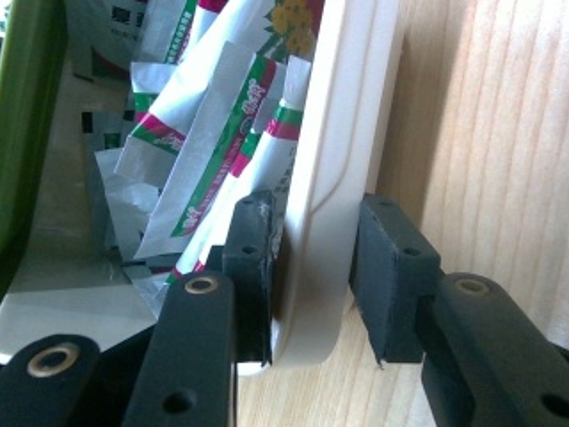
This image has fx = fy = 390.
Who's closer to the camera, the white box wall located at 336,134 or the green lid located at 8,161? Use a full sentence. Of the green lid located at 8,161 and the white box wall located at 336,134, the one nearer the lens is the white box wall.
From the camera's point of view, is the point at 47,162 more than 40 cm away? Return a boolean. false
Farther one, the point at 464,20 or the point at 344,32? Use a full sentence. Of the point at 464,20 and the point at 344,32, the one farther from the camera is the point at 464,20.
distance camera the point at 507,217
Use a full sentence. Seen from the camera, the point at 507,217 lies at a depth of 11.0 cm.
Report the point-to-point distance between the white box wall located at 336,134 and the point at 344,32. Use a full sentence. The distance of the white box wall located at 336,134 from the point at 344,32 is about 2.1 cm.
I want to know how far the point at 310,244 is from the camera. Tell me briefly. The point at 310,244 sits 8.2 cm from the camera.
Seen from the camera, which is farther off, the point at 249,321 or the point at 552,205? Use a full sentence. For the point at 249,321 versus the point at 552,205, the deeper object is the point at 552,205.
